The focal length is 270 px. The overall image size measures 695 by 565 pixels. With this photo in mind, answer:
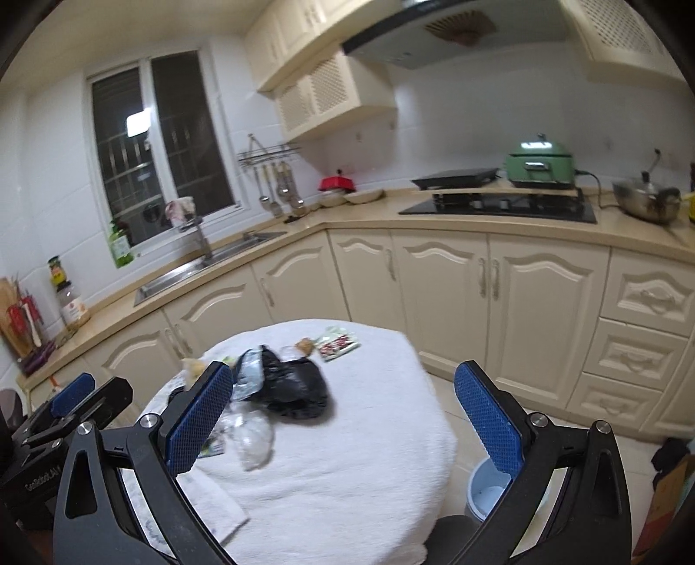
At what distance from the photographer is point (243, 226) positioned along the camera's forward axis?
162.4cm

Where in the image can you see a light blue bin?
(489, 493)

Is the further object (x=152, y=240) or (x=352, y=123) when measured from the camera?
(x=352, y=123)

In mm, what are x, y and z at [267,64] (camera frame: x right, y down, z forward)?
(-470, -1414, 1236)

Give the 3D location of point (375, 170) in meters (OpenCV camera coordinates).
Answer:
(0.226, -0.734, 1.606)

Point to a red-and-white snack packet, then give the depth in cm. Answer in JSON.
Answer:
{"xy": [337, 343], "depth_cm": 48.0}

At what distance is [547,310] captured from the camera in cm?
65.8

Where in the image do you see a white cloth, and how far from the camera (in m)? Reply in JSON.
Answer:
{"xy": [369, 470], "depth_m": 0.253}

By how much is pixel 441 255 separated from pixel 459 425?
70.6 centimetres

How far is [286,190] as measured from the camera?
5.693 feet

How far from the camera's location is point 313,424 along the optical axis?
1.107 feet

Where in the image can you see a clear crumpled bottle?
(254, 439)

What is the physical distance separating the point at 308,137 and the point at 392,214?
1.055 m

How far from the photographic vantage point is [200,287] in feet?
3.163

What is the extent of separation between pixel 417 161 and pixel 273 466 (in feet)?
4.989

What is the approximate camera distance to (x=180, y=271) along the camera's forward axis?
1179 mm

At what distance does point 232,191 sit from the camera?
1.569 meters

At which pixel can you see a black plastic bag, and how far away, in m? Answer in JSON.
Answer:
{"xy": [296, 387], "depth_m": 0.332}

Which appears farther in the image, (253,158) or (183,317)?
(253,158)

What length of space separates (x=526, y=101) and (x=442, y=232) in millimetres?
789

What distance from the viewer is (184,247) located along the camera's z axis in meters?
1.367

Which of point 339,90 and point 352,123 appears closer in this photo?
point 339,90
